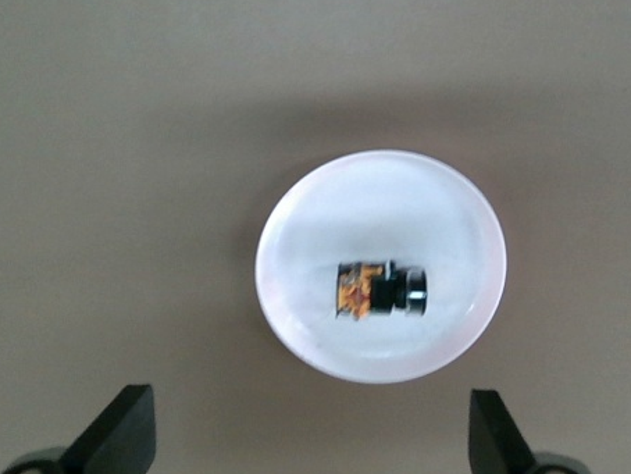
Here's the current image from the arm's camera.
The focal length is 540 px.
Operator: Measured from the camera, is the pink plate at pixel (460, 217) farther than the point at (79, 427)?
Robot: Nope.
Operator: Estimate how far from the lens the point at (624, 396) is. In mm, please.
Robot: It's about 448 mm away.
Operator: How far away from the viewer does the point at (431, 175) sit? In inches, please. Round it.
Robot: I'd say 15 in.
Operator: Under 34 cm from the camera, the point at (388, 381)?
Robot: Nope.
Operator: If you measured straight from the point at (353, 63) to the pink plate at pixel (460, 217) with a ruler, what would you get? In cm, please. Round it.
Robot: I get 14 cm.
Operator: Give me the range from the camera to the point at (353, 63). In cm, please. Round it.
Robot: It's about 37 cm away.
